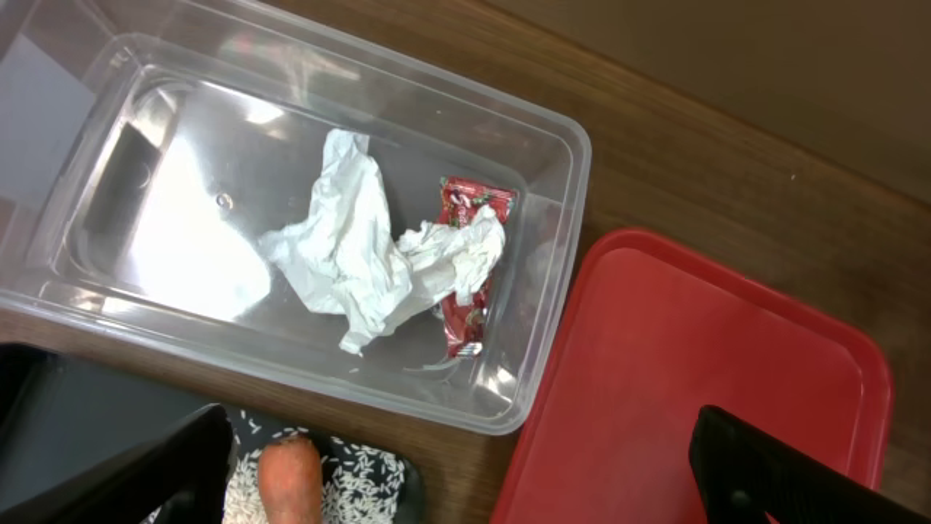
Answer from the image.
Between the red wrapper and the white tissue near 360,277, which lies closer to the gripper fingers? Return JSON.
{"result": "white tissue"}
